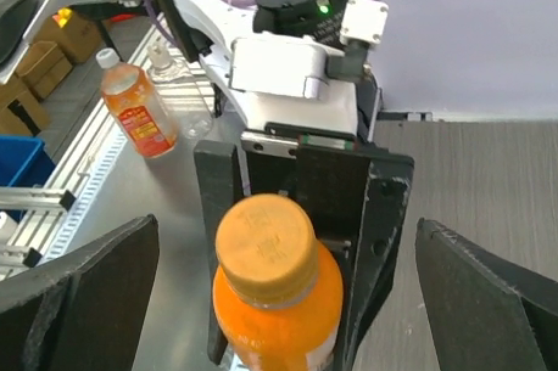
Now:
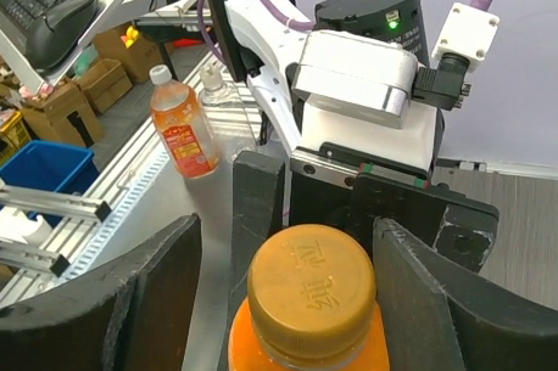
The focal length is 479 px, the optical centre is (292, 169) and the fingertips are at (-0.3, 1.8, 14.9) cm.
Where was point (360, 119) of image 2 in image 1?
[292, 100]
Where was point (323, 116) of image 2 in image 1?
[261, 102]
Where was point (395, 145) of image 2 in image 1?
[324, 117]
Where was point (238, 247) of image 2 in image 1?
[208, 220]
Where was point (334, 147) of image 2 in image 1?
[275, 125]
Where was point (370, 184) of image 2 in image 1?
[309, 152]
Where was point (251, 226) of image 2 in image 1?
[217, 202]
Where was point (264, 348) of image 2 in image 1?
[240, 297]
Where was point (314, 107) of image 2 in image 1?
[254, 95]
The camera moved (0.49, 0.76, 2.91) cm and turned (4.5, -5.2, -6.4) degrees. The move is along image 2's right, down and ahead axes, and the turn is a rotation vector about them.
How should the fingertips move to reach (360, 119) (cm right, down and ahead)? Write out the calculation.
Match in image 1: (292, 100)
Lens distortion: small
With the camera's turn undone = (292, 100) rotated by (-4.5, 5.2, 6.4) degrees = (341, 141)
Disparity in y = 141 - 119 = 22 px
Pixels from centre = 141 - 169 = -28 px
Depth = (focal length * move down - pixels from centre * move ahead) / disparity = (479 * 0.76 - (-28) * 2.91) / 22 = (364.04 - (-81.48)) / 22 = 445.52 / 22 = 20.3 cm
Right of the camera = (x - centre x) * depth / focal length = (360 - 292) * 20.3 / 479 = 2.9 cm
Down from the camera = (y - centre y) * depth / focal length = (119 - 169) * 20.3 / 479 = -2.1 cm
Offset = (right, down, depth) - fingertips = (2.9, -2.1, 20.3) - (-0.3, 1.8, 14.9) = (3.2, -3.9, 5.4) cm
Between the fingers? no
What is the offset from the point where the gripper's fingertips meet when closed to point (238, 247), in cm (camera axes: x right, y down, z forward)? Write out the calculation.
Match in image 1: (208, 220)
Lens distortion: small
With the camera's turn undone = (208, 220) rotated by (-4.5, 5.2, 6.4) degrees = (244, 250)
Disparity in x = 244 - 238 = 6 px, too small to triangulate
Estimated depth ≈ 21.9 cm
Right of the camera = (x - centre x) * depth / focal length = (238 - 292) * 21.9 / 479 = -2.5 cm
Down from the camera = (y - centre y) * depth / focal length = (247 - 169) * 21.9 / 479 = 3.6 cm
Offset = (right, down, depth) - fingertips = (-2.5, 3.6, 21.9) - (-0.3, 1.8, 14.9) = (-2.2, 1.8, 7.0) cm
Between the fingers? no
